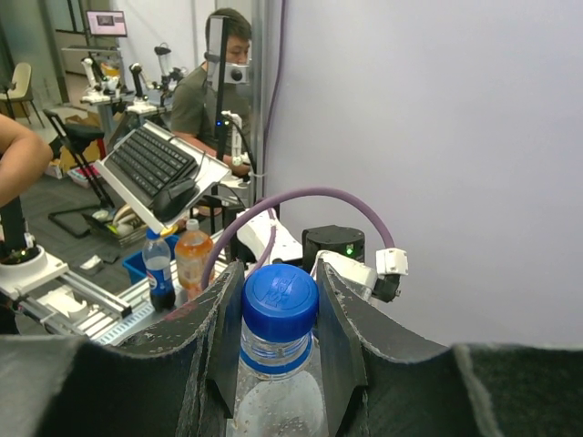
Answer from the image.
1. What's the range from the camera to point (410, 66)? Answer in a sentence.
The camera sees point (410, 66) at a depth of 60.6 cm.
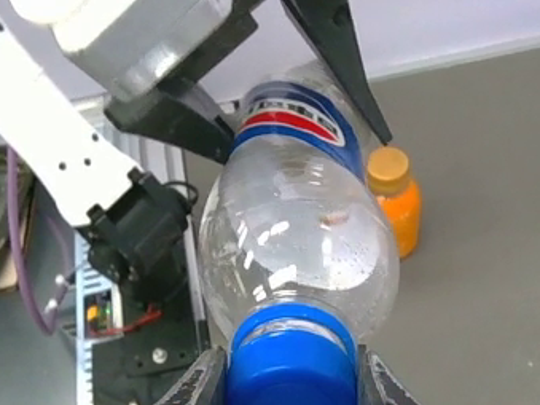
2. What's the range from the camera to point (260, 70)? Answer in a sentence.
The camera sees point (260, 70) at a depth of 85.6 cm.
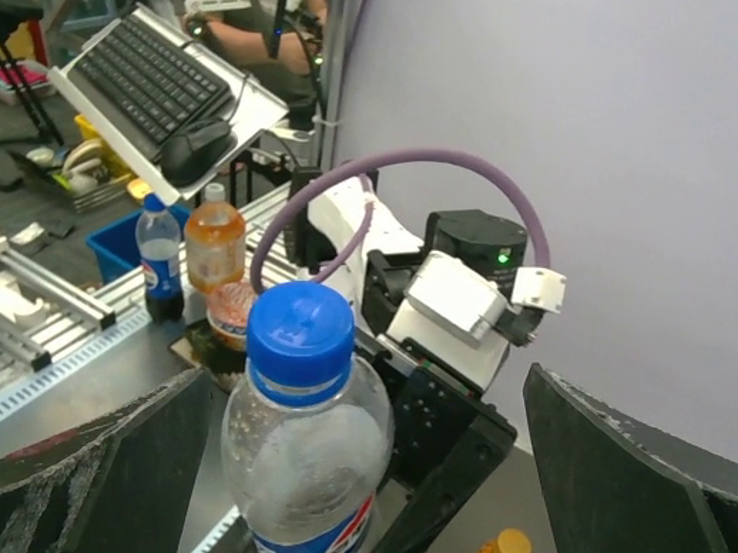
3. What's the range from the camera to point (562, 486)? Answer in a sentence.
The camera sees point (562, 486) at a depth of 11.7 cm.
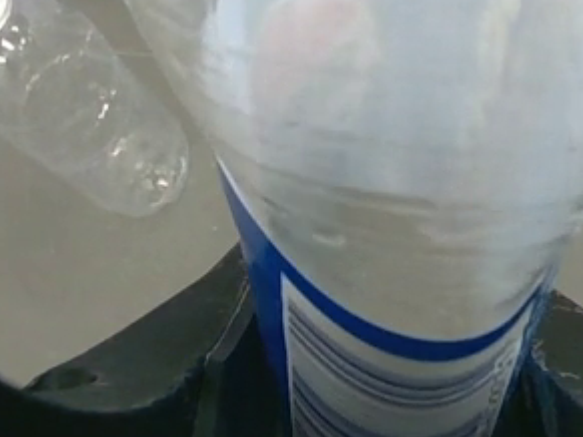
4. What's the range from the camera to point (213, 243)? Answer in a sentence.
The camera sees point (213, 243) at a depth of 46.0 cm.
